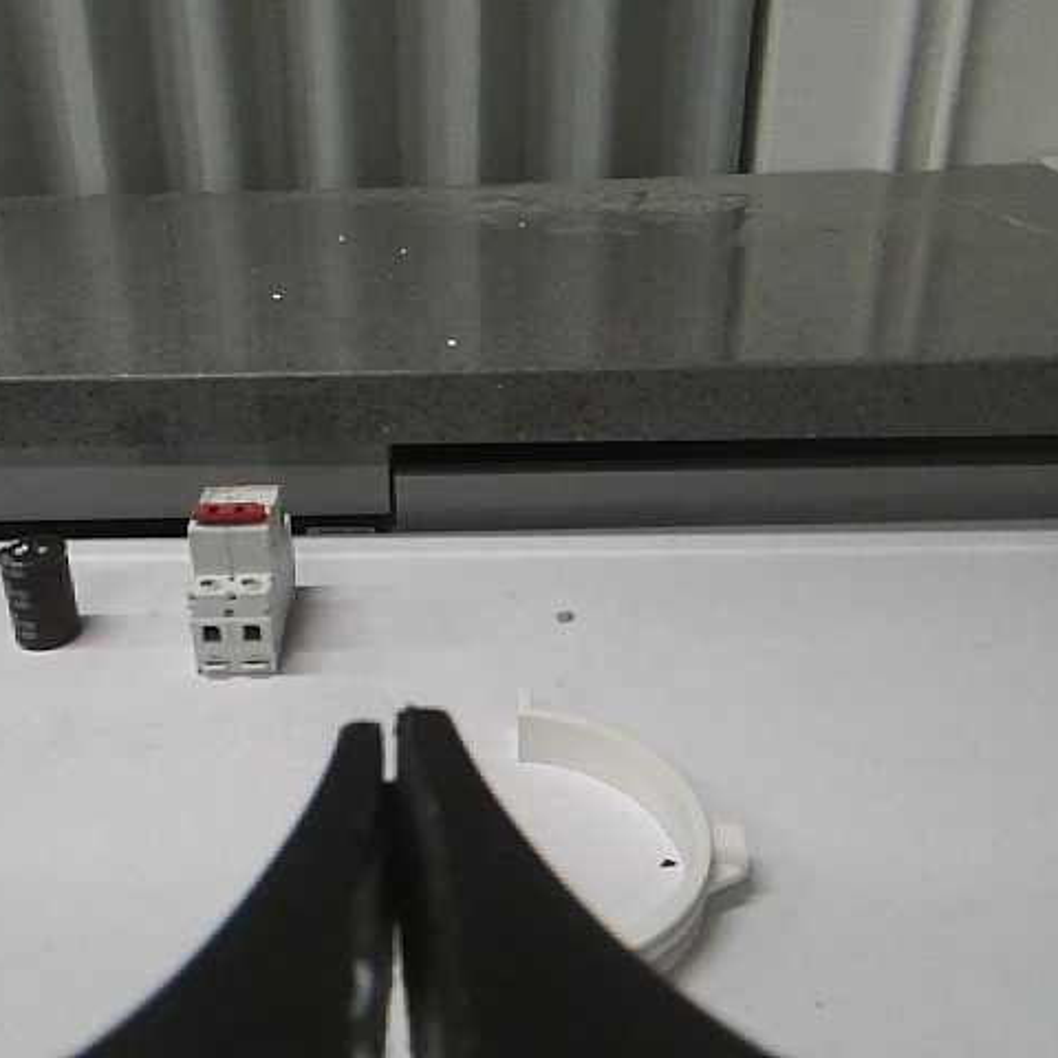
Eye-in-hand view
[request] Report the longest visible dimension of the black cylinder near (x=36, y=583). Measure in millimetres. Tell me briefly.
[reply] 53 millimeters end to end.
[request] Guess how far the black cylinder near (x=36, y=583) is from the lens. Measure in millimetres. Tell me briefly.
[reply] Somewhere near 490 millimeters.
